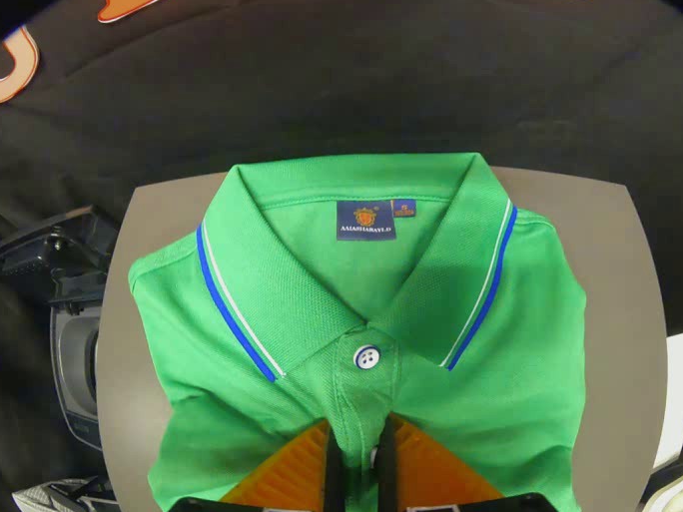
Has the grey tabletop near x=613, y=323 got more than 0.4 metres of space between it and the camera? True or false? false
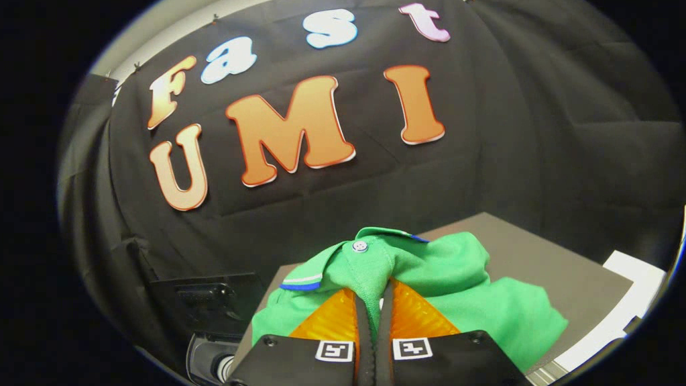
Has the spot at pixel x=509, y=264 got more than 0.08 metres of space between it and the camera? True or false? true
